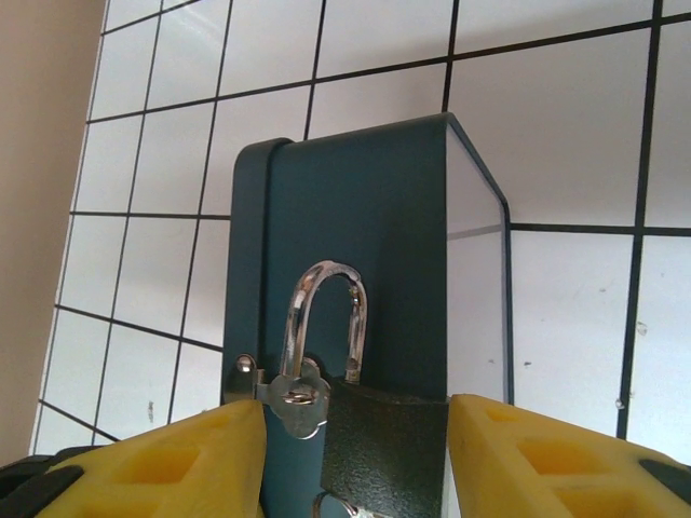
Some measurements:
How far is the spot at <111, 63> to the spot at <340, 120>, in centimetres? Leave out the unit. 31.7
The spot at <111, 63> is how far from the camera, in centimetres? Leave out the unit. 44.9
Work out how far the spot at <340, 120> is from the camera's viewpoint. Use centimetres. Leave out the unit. 28.7
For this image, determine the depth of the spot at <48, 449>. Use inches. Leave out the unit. 16.7
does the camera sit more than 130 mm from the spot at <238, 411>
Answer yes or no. No
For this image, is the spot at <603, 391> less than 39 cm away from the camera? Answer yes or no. Yes
